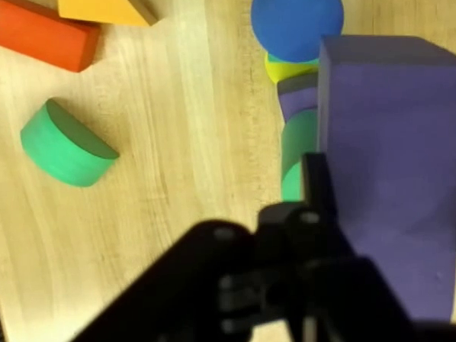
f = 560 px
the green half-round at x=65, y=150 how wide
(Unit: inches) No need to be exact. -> About 2 in.
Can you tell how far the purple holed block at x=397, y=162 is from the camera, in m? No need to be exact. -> About 0.15 m.
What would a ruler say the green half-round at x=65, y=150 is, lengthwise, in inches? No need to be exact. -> About 3 in.
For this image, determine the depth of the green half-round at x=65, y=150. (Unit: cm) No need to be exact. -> About 47 cm.
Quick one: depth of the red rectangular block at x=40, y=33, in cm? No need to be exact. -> About 45 cm.
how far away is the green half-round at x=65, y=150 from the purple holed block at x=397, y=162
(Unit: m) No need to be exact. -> About 0.39 m.
